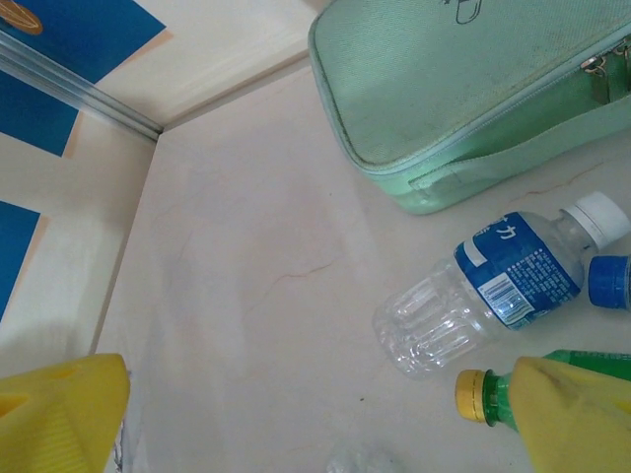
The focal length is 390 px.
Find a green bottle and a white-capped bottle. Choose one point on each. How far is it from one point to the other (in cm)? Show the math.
Green bottle: pixel (480, 391), depth ≈ 22.6 cm
White-capped bottle: pixel (520, 268), depth ≈ 21.8 cm
Difference in the image plane ≈ 7.5 cm
Depth difference = 22.6 − 21.8 = 0.8 cm
Total distance = √(difference in the image plane² + depth difference²) = √(7.5² + 0.8²) = 7.5 cm
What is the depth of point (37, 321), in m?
0.638
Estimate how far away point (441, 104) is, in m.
0.256
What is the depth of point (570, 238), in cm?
22.3
